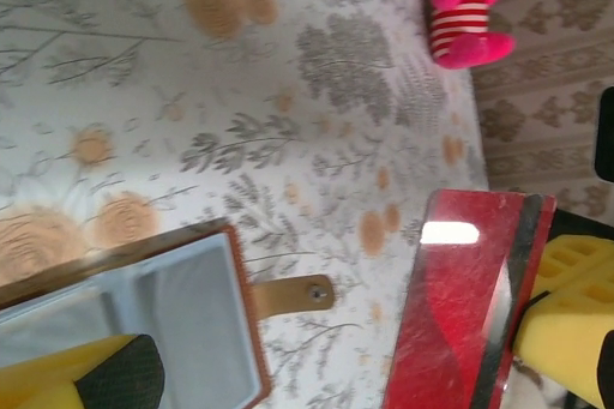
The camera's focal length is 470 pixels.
Q1. fingertips to the card at (463, 338) under 1.5 cm? True or false?
A1. False

